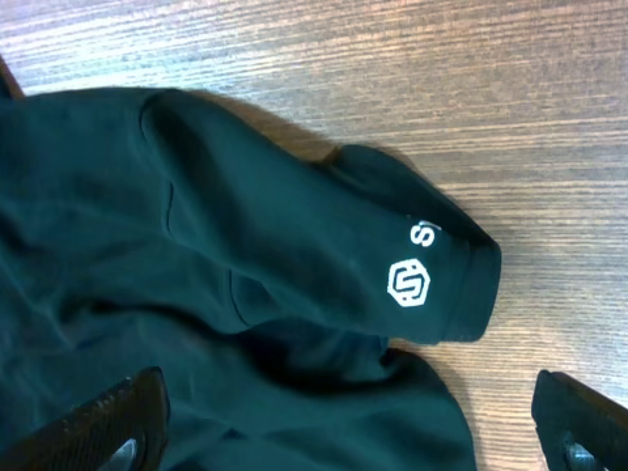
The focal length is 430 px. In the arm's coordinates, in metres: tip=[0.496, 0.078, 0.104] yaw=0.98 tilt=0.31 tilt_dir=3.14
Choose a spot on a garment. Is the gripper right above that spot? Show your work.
Garment: at (223, 262)
Going straight down, the gripper lands at: (394, 288)
Gap right in the image: about -0.073 m
Gap up in the image: about 0.008 m
Image right, in the arm's axes = (cos(yaw), sin(yaw)) = (cos(0.98), sin(0.98)) = (0.557, 0.830)
Image up, in the arm's axes = (-sin(yaw), cos(yaw)) = (-0.830, 0.557)
Move = gap right * image right + gap up * image up = -0.073 * (0.557, 0.830) + 0.008 * (-0.830, 0.557) = (-0.047, -0.056) m
Goal = tip + move = (0.496, 0.078) + (-0.047, -0.056) = (0.449, 0.022) m
Distance to move = sqrt((-0.047)^2 + (-0.056)^2) = 0.073 m
Lined up (within 0.02 m)? 0.073 >= 0.02, so no
